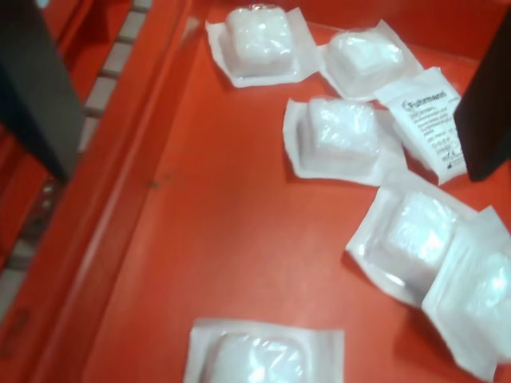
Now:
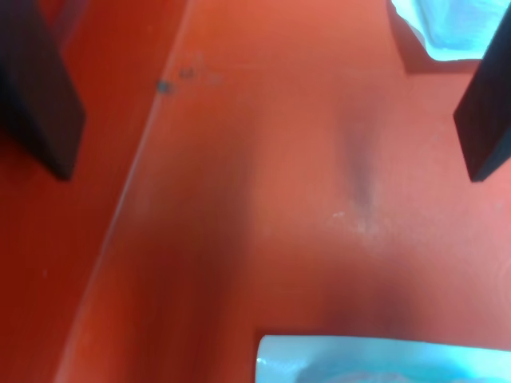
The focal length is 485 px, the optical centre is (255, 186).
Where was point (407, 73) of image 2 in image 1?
[286, 182]
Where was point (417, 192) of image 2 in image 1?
[282, 249]
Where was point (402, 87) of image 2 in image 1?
[282, 190]
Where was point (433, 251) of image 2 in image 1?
[284, 279]
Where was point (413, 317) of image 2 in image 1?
[270, 310]
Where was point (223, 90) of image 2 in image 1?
[187, 187]
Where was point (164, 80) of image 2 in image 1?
[155, 180]
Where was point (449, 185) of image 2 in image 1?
[297, 246]
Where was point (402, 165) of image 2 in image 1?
[276, 234]
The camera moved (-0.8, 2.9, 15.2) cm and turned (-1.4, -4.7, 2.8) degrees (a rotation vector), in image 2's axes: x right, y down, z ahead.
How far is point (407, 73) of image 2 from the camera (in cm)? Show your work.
Match in image 1: (286, 182)
Lens distortion: small
Corrected for the turn = (286, 182) rotated by (1.4, 4.7, -2.8) degrees = (326, 168)
Disparity in y = 168 - 73 = 95 px
Pixels from centre = 168 - 186 = -18 px
Depth = (focal length * move down - pixels from centre * move ahead) / disparity = (485 * 2.9 - (-18) * 15.2) / 95 = (1406.5 - (-273.6)) / 95 = 1680.1 / 95 = 17.7 cm
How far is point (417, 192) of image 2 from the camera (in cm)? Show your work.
Match in image 1: (282, 249)
Lens distortion: small
Corrected for the turn = (282, 249) rotated by (1.4, 4.7, -2.8) degrees = (325, 235)
Disparity in x = 325 - 417 = -92 px
Pixels from centre = 325 - 255 = 70 px
Depth = (focal length * move right - pixels from centre * move ahead) / disparity = (485 * (-0.8) - 70 * 15.2) / (-92) = (-388 - 1064) / (-92) = -1452 / (-92) = 15.8 cm
